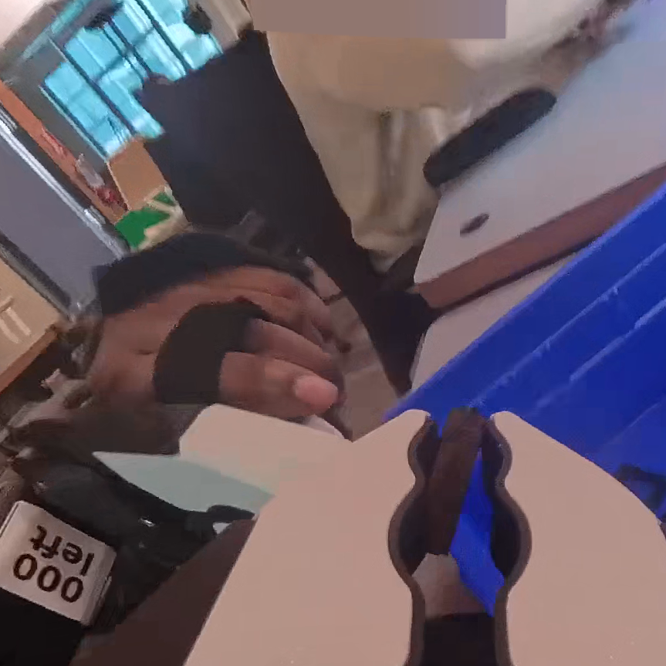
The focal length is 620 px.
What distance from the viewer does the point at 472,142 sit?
0.820 metres

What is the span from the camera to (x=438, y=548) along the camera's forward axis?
113 millimetres

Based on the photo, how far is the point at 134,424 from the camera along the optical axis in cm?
16.6

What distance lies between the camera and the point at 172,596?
3.24 inches

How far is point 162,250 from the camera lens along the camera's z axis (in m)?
0.232

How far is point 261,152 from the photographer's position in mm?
1055

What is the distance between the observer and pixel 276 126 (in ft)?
3.471

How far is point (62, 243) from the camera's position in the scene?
0.982 m

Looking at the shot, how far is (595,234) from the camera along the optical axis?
1.743ft
